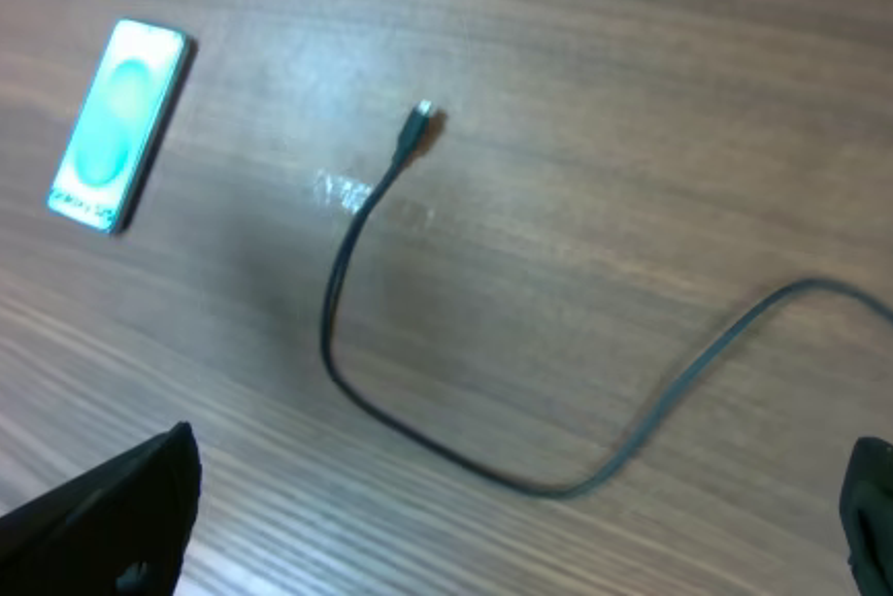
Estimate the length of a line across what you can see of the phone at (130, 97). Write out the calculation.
Real size ≈ 14.3 cm
Endpoints: (82, 222), (158, 28)
Apparent size = √((158 - 82)² + (222 - 28)²) = 208 px
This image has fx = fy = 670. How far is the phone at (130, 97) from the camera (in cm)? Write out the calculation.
Depth = focal length × real size / apparent size = 670 × 14.3 / 208 = 46.1 cm
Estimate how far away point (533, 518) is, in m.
0.34
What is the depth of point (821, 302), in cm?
32.1
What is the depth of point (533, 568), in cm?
33.7
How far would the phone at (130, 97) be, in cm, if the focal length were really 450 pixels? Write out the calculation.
Depth = focal length × real size / apparent size = 450 × 14.3 / 208 = 30.9 cm
